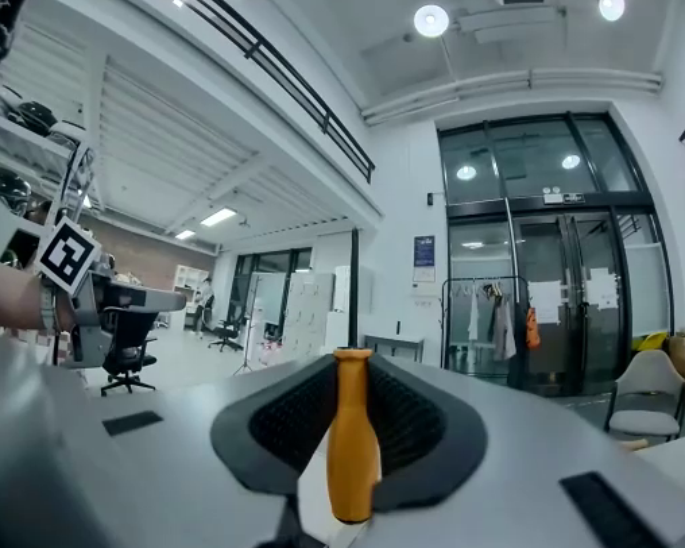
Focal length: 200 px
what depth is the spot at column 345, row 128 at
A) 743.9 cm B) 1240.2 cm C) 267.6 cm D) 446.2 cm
C
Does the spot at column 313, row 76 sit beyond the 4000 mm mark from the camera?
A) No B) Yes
A
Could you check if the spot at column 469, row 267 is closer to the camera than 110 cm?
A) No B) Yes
A
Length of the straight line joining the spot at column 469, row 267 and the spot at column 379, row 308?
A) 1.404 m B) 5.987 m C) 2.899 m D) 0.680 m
A
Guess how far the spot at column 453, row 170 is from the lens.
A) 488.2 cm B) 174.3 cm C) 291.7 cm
C
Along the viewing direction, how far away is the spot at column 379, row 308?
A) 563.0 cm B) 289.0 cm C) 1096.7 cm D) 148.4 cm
B
